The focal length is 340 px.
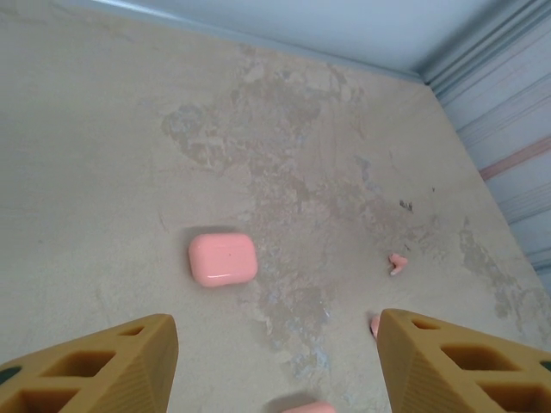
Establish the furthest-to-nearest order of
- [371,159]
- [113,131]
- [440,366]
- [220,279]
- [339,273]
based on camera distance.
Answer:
[371,159] → [339,273] → [113,131] → [220,279] → [440,366]

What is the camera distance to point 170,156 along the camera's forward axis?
0.32 meters

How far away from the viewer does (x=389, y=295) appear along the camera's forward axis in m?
0.40

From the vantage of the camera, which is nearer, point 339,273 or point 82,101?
point 82,101

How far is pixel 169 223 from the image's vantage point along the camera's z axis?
290mm

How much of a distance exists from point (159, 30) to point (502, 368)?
433 mm

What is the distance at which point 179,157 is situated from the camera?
1.067ft

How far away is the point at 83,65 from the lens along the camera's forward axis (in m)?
0.31

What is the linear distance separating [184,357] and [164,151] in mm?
182

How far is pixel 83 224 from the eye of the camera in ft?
0.83

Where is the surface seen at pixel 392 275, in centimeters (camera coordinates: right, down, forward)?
(14.9, 8.9, 41.6)

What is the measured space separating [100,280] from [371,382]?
270 mm

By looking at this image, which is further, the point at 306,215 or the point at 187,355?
the point at 306,215

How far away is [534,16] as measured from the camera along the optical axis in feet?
2.15

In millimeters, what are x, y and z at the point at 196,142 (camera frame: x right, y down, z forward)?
(-77, -63, 344)

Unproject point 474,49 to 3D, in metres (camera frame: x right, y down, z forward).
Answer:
(0.448, -0.342, 0.734)

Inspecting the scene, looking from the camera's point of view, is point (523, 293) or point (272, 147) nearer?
point (272, 147)

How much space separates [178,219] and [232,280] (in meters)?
0.07

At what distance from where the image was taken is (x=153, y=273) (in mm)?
266

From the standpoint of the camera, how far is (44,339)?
0.695 feet

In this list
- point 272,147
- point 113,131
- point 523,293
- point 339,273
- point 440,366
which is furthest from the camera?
point 523,293

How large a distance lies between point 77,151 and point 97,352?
0.25 meters

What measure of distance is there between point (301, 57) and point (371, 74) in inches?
7.03
